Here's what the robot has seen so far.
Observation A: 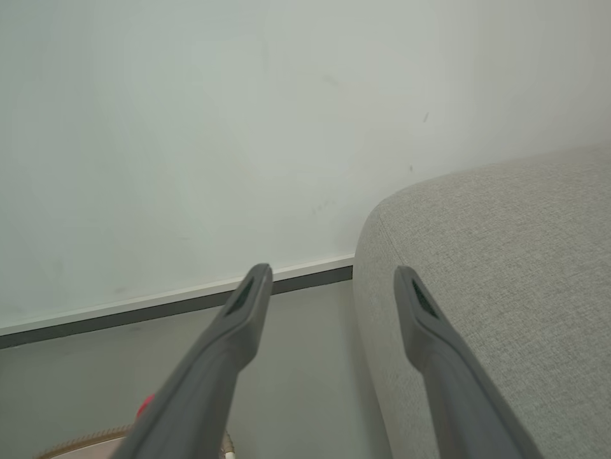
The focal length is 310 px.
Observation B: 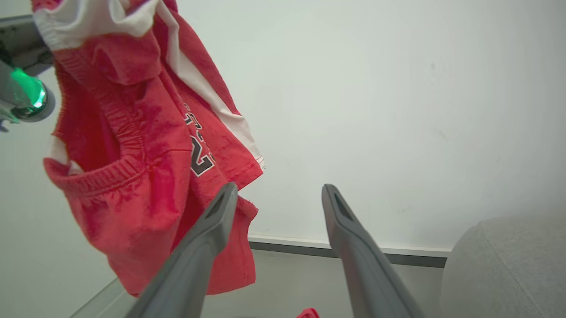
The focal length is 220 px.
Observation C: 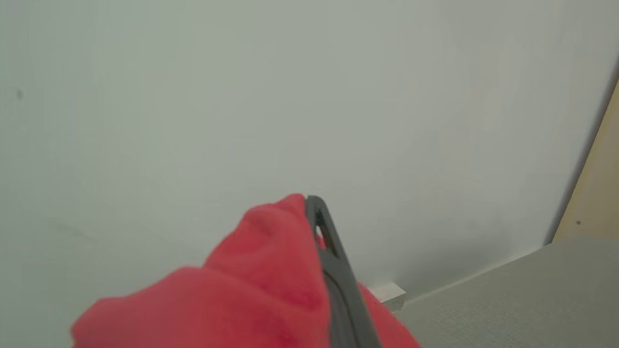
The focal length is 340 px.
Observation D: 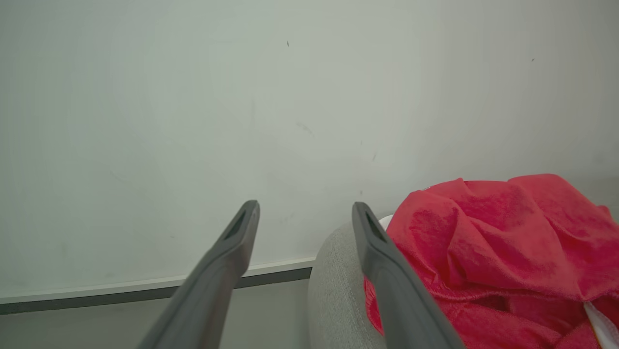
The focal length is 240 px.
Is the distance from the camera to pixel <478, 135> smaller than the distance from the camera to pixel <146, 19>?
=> no
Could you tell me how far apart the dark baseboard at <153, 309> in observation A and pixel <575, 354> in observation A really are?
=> 0.807 meters
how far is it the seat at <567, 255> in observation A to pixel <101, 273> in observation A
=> 0.810 meters
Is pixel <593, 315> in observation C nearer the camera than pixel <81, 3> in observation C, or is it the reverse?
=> pixel <81, 3> in observation C
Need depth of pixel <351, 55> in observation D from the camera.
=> 0.459 meters
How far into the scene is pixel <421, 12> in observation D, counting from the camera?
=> 0.436 meters
